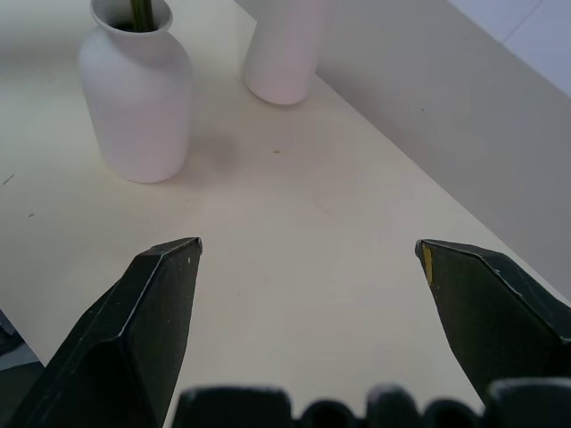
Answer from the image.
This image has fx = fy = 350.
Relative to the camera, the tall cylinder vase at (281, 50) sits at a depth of 34.6cm.
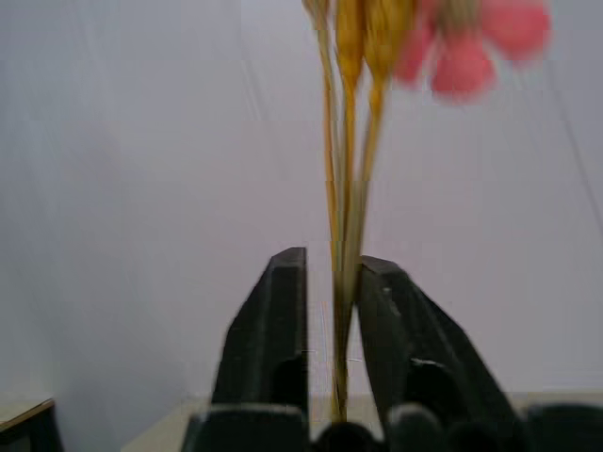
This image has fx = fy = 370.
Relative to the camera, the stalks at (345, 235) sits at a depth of 9.6cm.
